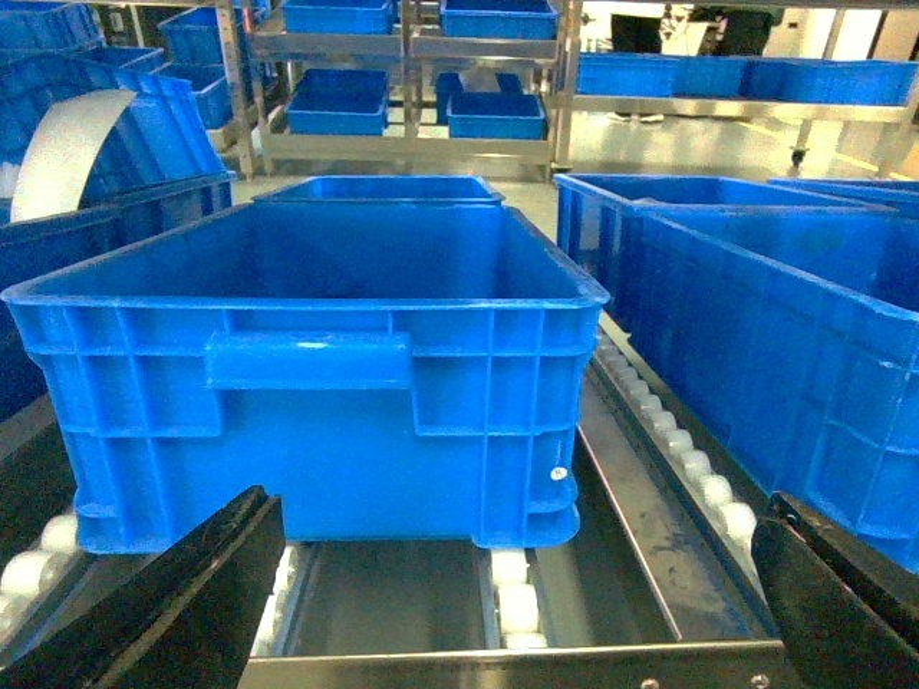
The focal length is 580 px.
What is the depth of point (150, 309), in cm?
29.5
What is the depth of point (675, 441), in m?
0.525
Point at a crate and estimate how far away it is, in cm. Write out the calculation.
Location: (309, 388)
Opposite edges: (47, 379), (581, 372)
Size in the image = √((581 - 47)² + (379 - 372)²) = 534 px
Physical size ≈ 29.5 cm
Distance from the camera = focal length × physical size / size in the image = 580 × 29.5 / 534 = 32.0 cm
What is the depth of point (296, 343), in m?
0.292
